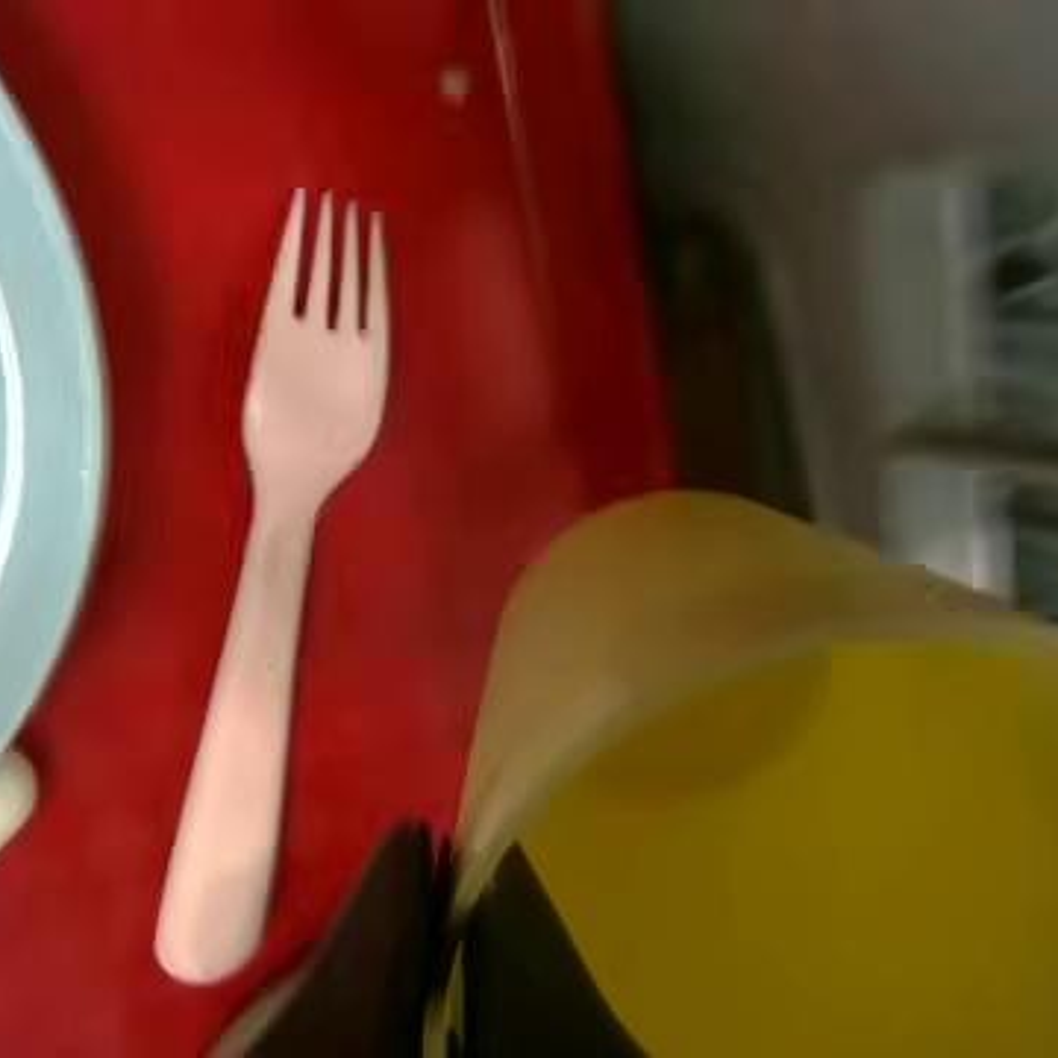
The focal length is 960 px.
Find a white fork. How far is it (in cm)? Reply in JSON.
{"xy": [321, 362], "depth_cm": 16.6}
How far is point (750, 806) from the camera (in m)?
0.137
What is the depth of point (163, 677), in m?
0.178
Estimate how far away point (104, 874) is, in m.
0.183
